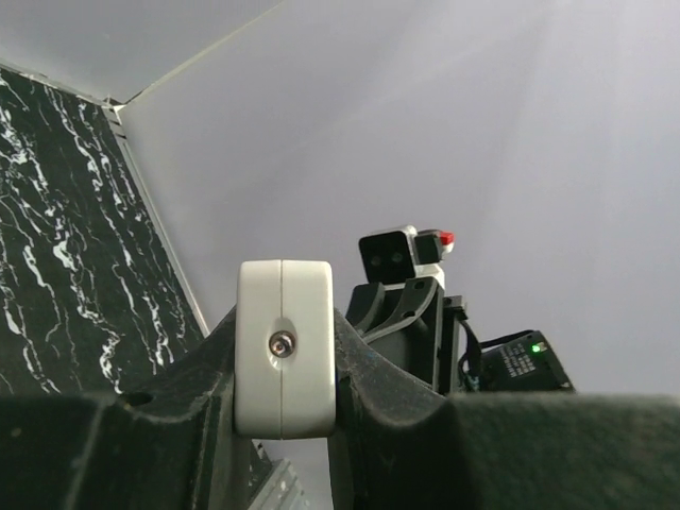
Camera distance of the spot at (224, 139)? Report lengths in meters. ~0.838 metres
Camera distance of the spot at (409, 63)? Report lengths in meters. ~0.764 metres
Camera distance of the spot at (470, 175)? Report lengths in meters. ~0.749 metres
Camera distance of the spot at (41, 242)? Report lengths in meters. ~0.526 metres
Camera distance of the spot at (522, 124)? Report lengths in meters. ~0.727 metres
